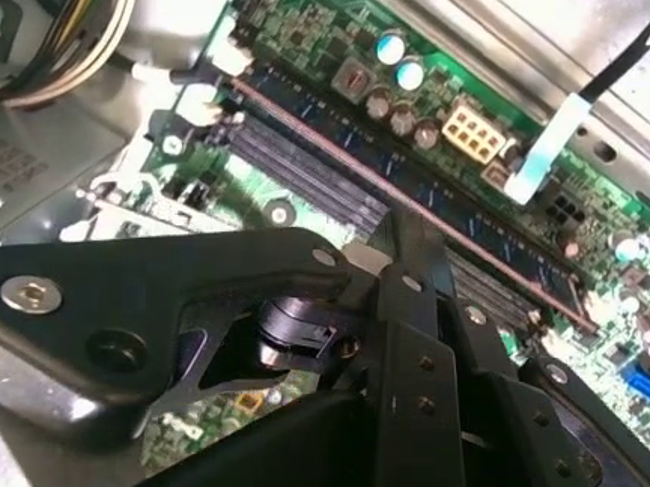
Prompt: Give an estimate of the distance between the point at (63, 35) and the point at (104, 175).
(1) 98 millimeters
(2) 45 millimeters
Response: (2)

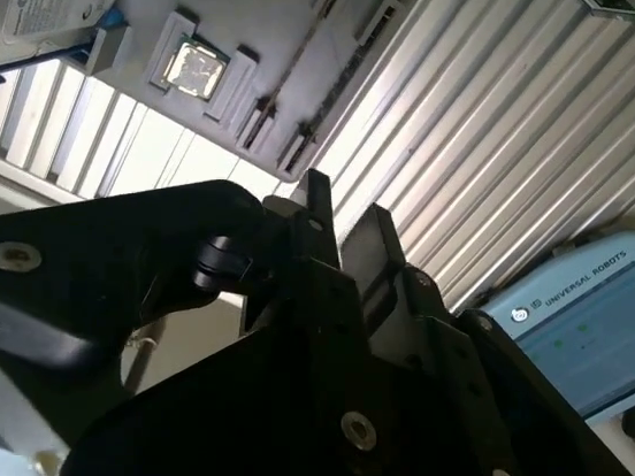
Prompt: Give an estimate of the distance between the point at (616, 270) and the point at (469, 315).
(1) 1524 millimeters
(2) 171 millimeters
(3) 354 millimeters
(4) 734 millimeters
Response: (3)

